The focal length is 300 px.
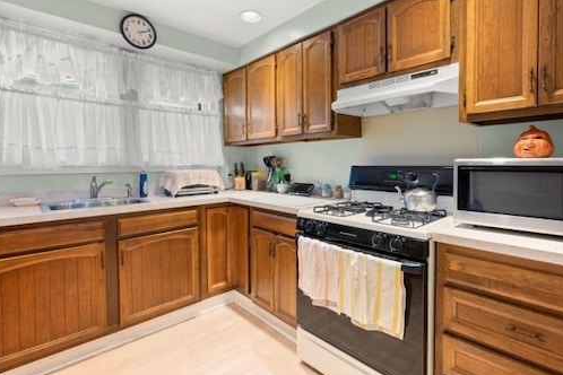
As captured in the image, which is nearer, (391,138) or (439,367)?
(439,367)

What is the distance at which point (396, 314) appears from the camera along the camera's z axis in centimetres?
143

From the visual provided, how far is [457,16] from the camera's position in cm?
148

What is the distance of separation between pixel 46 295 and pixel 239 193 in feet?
4.98

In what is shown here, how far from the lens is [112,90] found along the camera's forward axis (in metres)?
2.53

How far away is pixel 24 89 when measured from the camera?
2.18 metres

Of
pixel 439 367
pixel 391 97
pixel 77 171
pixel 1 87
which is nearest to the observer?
pixel 439 367

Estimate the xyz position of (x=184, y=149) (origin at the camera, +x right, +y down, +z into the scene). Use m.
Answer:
(-0.96, -0.39, 3.02)

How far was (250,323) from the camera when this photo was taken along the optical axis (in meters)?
2.48

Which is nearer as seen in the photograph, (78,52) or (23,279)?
(23,279)

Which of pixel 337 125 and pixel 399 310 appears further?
pixel 337 125

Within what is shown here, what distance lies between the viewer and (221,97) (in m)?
3.21

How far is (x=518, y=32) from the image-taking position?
4.18 feet

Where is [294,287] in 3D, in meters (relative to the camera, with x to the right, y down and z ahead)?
(0.10, 0.68, 2.12)

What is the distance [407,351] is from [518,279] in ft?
1.99

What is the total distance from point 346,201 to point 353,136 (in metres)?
0.52

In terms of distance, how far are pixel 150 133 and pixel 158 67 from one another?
63cm

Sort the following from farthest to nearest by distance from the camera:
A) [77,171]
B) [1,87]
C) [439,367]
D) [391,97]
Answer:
[77,171]
[1,87]
[391,97]
[439,367]

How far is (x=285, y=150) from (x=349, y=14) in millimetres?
1449

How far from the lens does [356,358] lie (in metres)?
1.67

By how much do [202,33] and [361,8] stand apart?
1.54 metres

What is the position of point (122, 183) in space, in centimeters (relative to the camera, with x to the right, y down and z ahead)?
(-140, -5, 272)

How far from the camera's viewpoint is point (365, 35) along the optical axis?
1.90 metres
